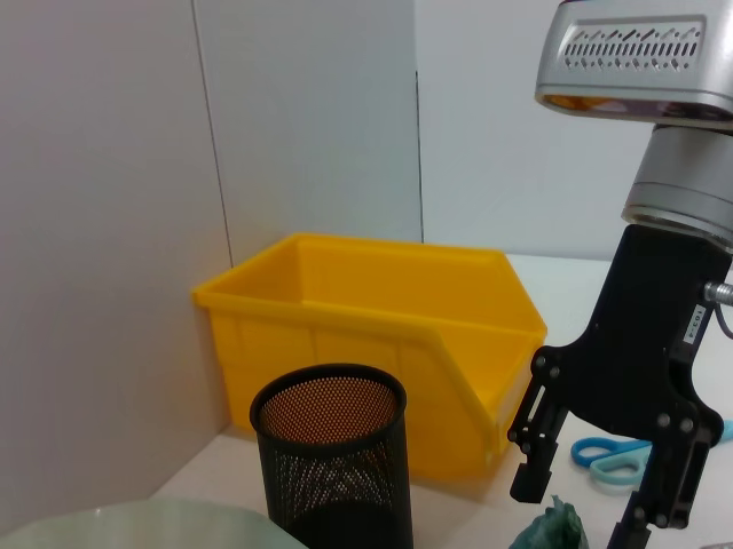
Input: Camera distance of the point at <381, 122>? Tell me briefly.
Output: That's 749 mm.
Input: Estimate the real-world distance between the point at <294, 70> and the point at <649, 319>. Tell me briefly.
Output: approx 396 mm
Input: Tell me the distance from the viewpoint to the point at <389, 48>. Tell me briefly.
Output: Roughly 746 mm.
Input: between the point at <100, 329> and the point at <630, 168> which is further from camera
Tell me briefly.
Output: the point at <630, 168>
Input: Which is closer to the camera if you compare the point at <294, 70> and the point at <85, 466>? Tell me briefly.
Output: Should be the point at <85, 466>.
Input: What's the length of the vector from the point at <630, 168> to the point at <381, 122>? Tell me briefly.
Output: I'd say 279 mm.
